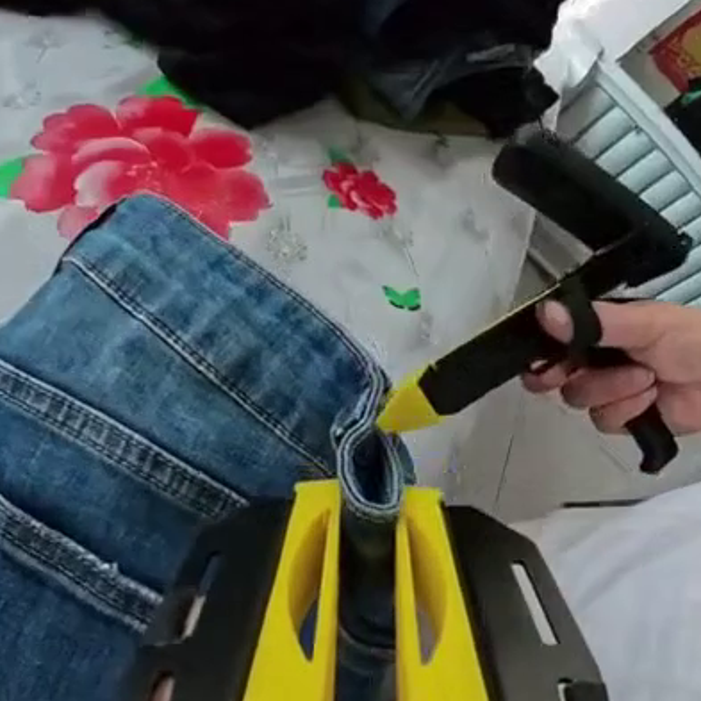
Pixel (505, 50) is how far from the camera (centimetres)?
About 66.9 centimetres.
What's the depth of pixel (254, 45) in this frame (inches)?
That's 19.7 inches.
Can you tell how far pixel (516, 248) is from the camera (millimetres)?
Maybe 655 millimetres.
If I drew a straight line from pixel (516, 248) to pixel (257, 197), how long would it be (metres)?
0.353 metres or so.
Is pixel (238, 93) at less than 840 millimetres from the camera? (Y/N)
Y
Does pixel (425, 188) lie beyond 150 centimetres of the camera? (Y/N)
N
